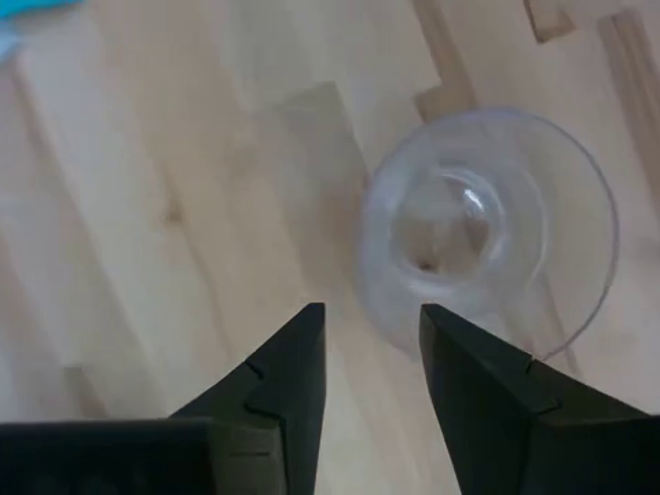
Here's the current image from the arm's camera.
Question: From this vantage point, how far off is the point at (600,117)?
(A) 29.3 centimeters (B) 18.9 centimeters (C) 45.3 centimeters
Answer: B

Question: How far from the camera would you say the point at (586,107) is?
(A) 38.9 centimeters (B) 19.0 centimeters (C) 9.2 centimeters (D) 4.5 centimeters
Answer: B

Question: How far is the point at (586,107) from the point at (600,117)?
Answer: 0.7 centimeters

